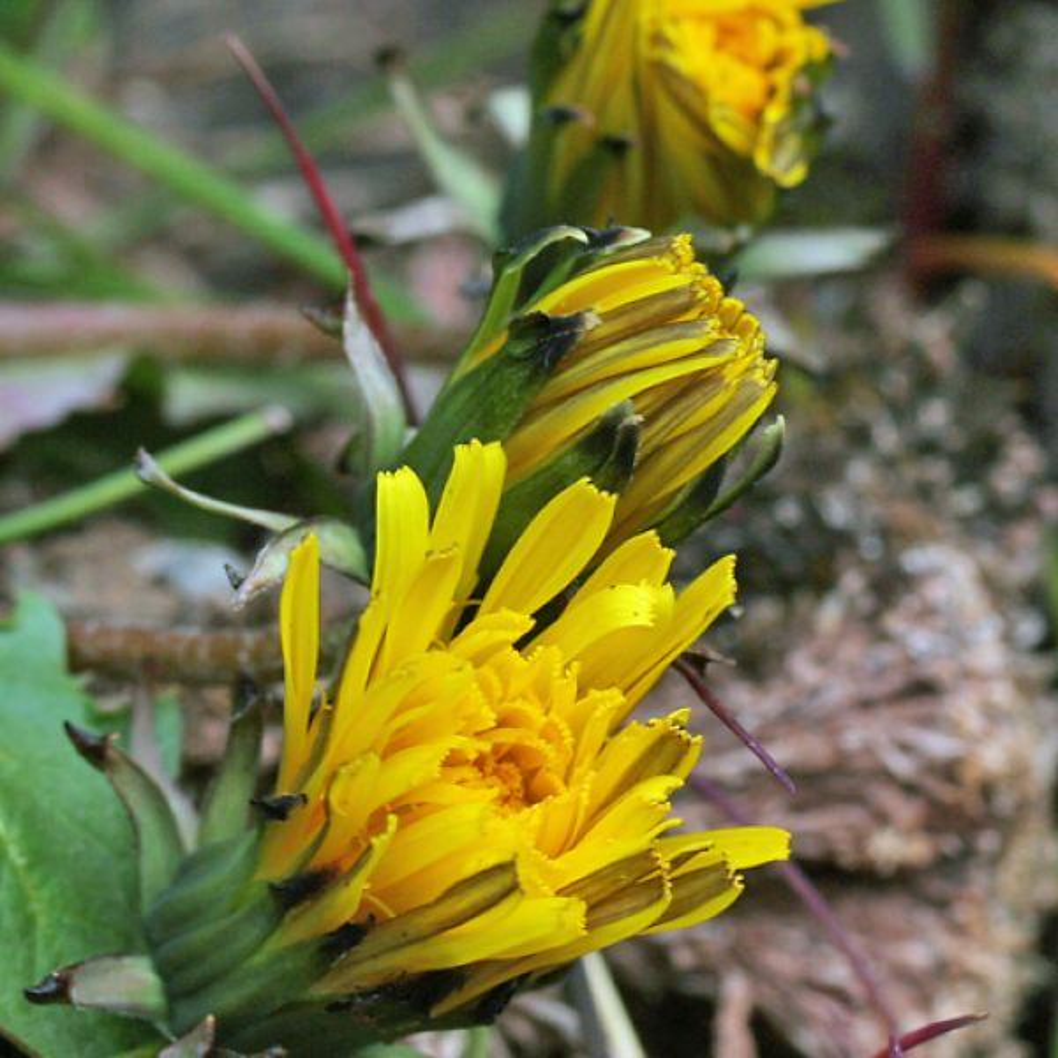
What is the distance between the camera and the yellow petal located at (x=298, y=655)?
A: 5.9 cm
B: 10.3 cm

B

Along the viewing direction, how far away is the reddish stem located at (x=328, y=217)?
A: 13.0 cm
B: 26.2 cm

A

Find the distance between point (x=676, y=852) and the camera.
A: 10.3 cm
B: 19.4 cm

A

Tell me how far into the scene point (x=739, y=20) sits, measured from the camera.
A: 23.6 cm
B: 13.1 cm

B

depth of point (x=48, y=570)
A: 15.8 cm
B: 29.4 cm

A

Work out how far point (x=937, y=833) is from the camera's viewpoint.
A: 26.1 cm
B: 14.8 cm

B

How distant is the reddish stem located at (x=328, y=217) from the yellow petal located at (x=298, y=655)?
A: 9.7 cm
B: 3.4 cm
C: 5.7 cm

B

